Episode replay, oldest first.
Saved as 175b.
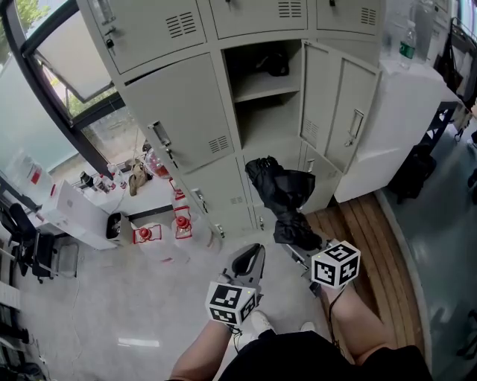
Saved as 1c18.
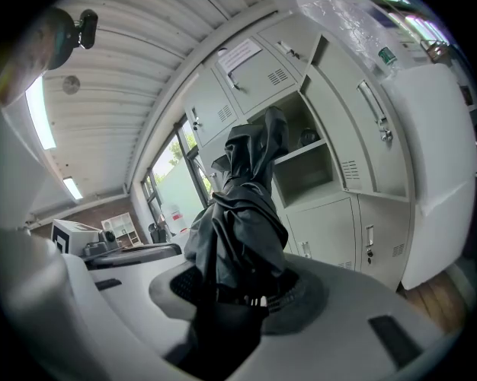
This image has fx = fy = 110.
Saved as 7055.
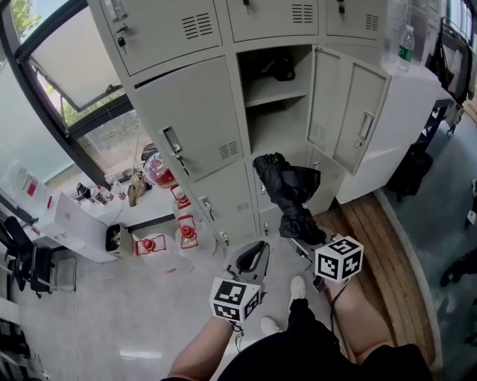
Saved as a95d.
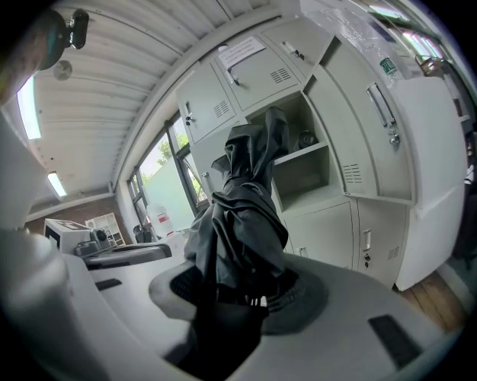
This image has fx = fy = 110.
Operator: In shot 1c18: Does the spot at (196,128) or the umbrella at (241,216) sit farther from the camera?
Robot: The spot at (196,128).
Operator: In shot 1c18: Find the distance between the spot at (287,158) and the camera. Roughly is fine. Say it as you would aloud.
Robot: Four hundred sixty millimetres.
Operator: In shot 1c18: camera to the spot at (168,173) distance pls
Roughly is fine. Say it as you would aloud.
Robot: Two thousand one hundred forty-six millimetres.
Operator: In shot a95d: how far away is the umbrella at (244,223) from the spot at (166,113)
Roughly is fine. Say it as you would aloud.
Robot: Two thousand one hundred forty-four millimetres.
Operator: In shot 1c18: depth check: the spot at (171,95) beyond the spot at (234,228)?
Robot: Yes.
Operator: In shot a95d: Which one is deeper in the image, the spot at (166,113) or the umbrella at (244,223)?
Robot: The spot at (166,113).
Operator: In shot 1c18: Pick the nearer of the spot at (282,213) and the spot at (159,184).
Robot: The spot at (282,213).
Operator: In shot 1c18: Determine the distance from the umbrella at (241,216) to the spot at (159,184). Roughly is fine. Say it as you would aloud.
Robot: Two thousand nine hundred ninety-one millimetres.
